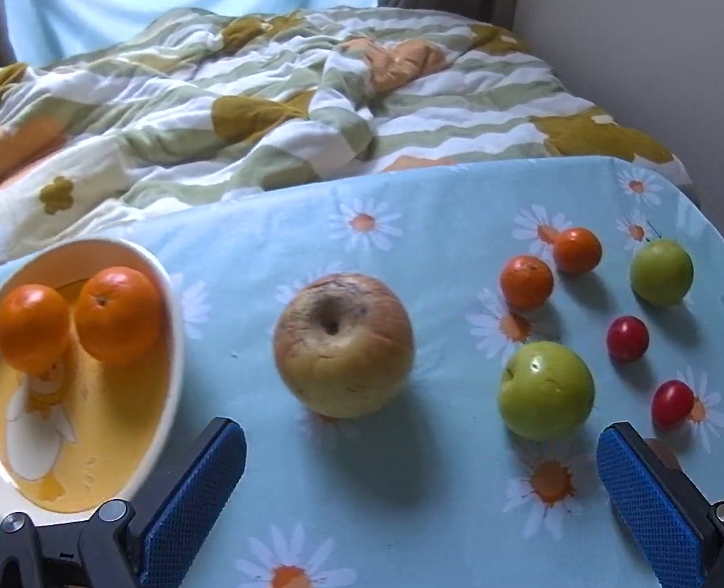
**Question:** What's the camera depth reading for point <426, 540>?
A. 18.9 cm B. 40.5 cm
**Answer:** A

**Question:** Please estimate how far point <578, 374> lies from point <478, 140>.
A. 411.9 cm B. 105.2 cm C. 53.2 cm D. 208.1 cm
**Answer:** C

**Question:** please estimate depth for point <86, 398>
A. 46.9 cm B. 100.9 cm C. 21.8 cm D. 10.1 cm
**Answer:** C

**Question:** Depth estimate for point <578, 374>, please.
A. 30.1 cm B. 12.1 cm C. 19.1 cm
**Answer:** C

**Question:** how far point <86, 398> from point <426, 540>
A. 21.9 cm B. 90.8 cm C. 44.6 cm
**Answer:** A

**Question:** Point <449, 315> or point <402, 325>, farther from camera?
A. point <402, 325> B. point <449, 315>
**Answer:** B

**Question:** How far back from the lens is point <684, 487>?
A. 6.3 cm B. 1.5 cm C. 13.1 cm D. 3.0 cm
**Answer:** A

**Question:** Let me know the depth of point <478, 140>.
A. 133.0 cm B. 281.3 cm C. 62.9 cm
**Answer:** C

